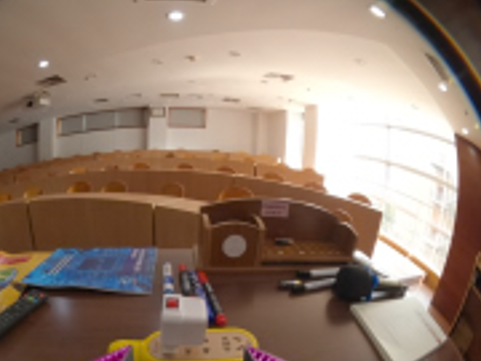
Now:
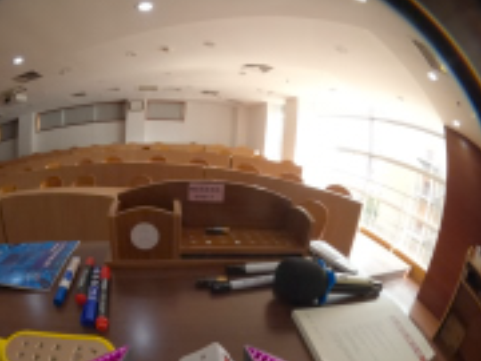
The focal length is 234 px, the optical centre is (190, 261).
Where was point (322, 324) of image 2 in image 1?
[373, 316]
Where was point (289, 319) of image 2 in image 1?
[349, 312]
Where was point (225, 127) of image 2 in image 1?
[246, 134]
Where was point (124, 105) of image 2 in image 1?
[145, 111]
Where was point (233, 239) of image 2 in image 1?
[298, 249]
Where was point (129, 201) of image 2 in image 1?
[214, 215]
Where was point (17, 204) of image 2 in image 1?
[47, 208]
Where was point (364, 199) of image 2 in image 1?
[383, 206]
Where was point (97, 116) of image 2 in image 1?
[119, 121]
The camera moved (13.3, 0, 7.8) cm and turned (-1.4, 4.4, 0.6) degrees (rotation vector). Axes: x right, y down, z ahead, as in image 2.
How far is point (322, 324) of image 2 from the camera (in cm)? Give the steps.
In image 1: (373, 316)
Lens distortion: too large to triangulate
Depth ~ 28.7 cm
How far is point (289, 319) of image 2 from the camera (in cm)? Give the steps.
In image 1: (349, 312)
Lens distortion: too large to triangulate
Depth ~ 31.0 cm
